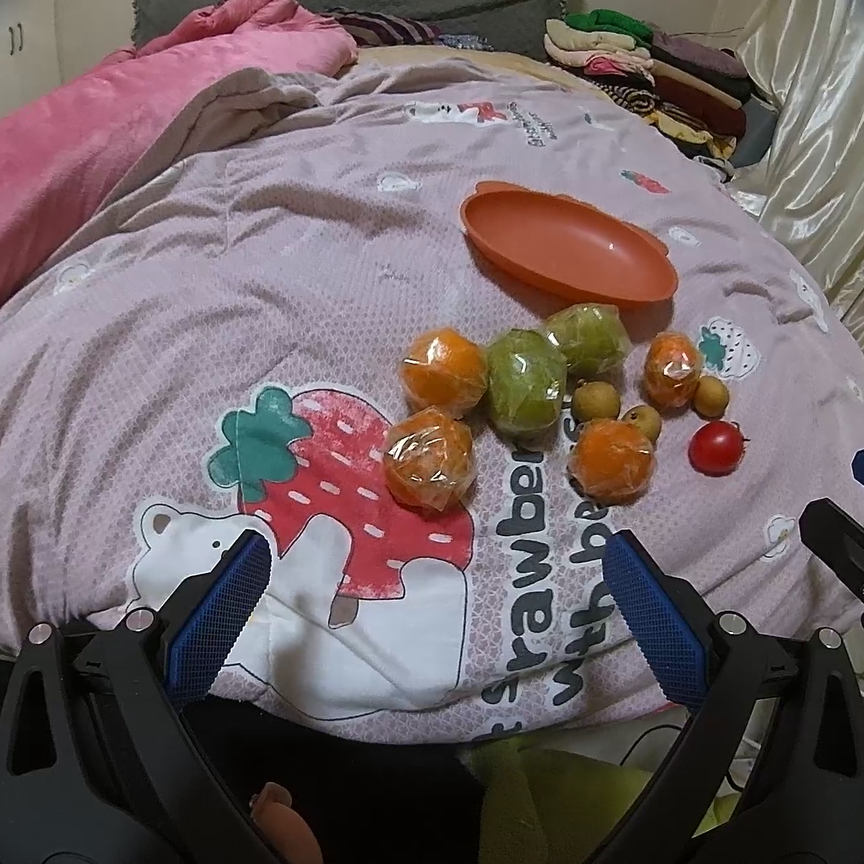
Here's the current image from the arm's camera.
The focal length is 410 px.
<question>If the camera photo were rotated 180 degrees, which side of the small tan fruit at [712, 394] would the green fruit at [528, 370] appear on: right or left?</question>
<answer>Right</answer>
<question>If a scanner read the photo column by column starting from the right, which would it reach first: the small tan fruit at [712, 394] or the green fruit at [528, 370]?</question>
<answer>The small tan fruit</answer>
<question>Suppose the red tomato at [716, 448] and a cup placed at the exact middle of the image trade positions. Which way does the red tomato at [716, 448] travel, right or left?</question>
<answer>Left</answer>
